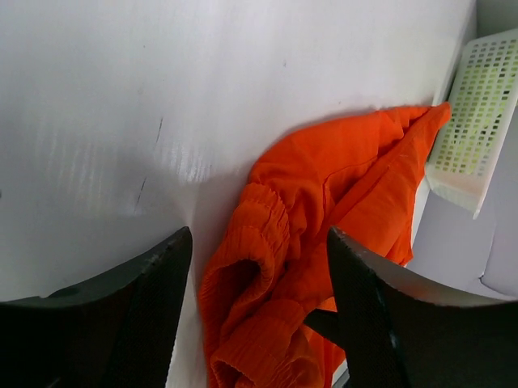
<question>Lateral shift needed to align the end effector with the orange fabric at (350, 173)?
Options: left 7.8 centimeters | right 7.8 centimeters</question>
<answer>right 7.8 centimeters</answer>
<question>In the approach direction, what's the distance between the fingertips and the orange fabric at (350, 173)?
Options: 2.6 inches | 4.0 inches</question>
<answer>4.0 inches</answer>
